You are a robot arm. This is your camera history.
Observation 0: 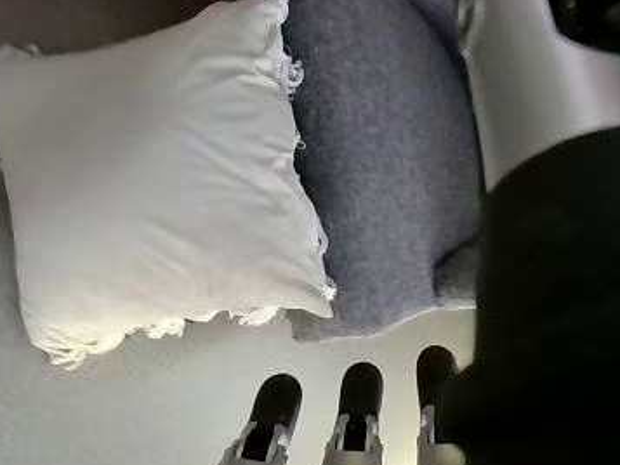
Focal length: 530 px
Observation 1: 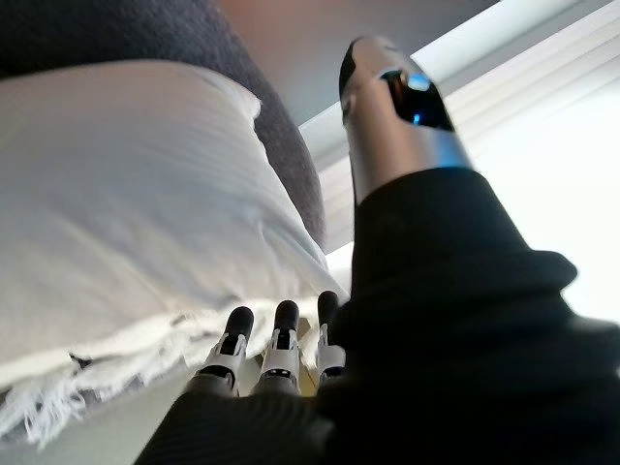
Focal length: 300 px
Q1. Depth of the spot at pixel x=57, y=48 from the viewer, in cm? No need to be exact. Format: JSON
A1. {"answer_cm": 48}

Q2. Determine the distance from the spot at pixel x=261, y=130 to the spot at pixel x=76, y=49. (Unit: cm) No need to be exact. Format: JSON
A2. {"answer_cm": 32}

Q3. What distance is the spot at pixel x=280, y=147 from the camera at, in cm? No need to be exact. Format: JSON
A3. {"answer_cm": 61}

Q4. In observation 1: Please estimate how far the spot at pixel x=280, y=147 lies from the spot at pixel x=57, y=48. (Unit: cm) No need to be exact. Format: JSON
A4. {"answer_cm": 39}

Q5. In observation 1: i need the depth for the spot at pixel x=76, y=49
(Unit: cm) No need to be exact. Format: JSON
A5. {"answer_cm": 49}

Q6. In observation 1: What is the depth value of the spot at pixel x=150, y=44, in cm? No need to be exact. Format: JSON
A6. {"answer_cm": 52}

